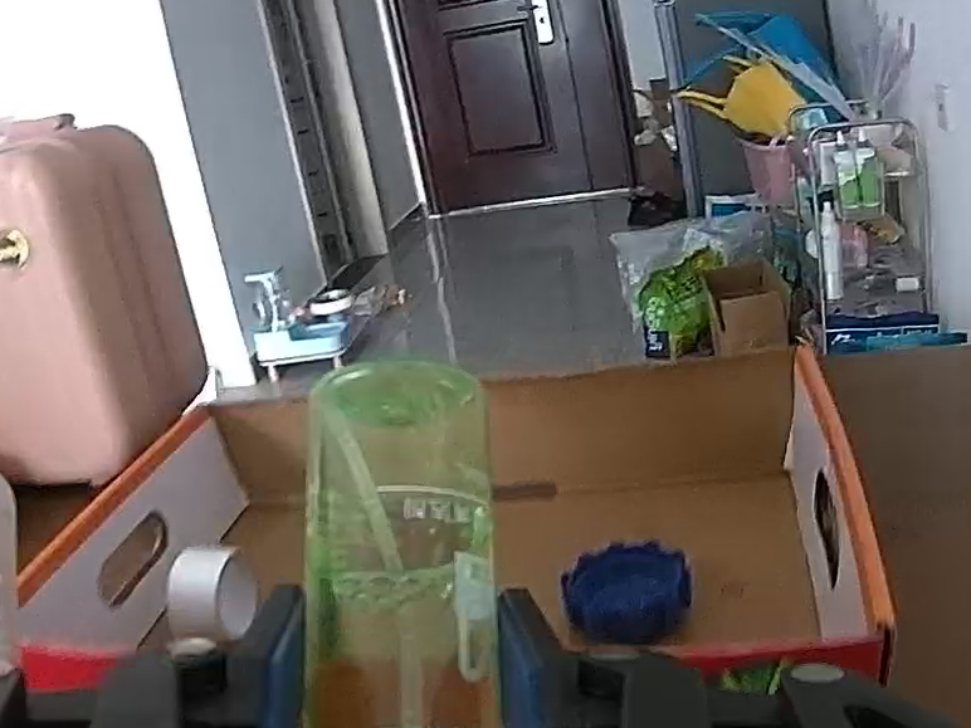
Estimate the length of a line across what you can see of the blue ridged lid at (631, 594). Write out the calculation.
Physical size ≈ 5.4 cm
Edge pixels: (561, 599), (692, 590)
Size in the image = √((692 - 561)² + (599 - 590)²) = 131 px
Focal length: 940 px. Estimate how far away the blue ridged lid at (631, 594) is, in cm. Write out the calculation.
Depth = focal length · physical size / size in the image = 940 · 5.4 / 131 = 38.7 cm
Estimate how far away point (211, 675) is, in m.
0.098
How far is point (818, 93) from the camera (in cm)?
202.5
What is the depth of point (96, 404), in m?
0.582
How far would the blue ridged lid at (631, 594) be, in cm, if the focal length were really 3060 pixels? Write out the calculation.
Depth = focal length · physical size / size in the image = 3060 · 5.4 / 131 = 126.1 cm
